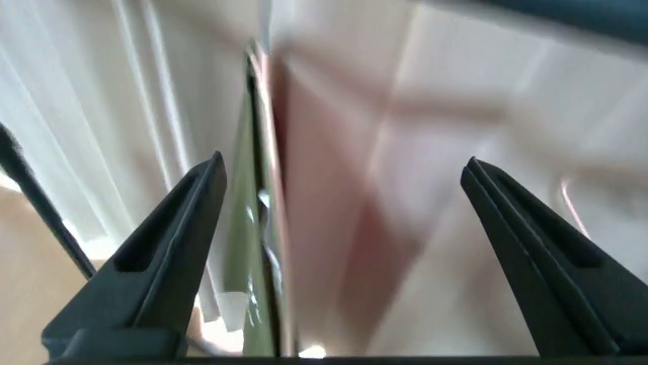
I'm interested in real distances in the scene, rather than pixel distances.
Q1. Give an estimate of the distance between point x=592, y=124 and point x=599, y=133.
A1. 0.4 inches.

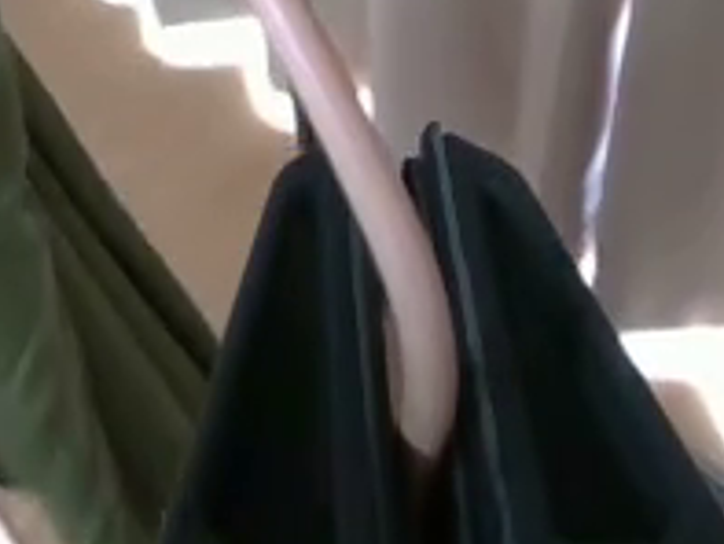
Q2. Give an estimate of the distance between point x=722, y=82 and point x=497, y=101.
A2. 8.9 inches.

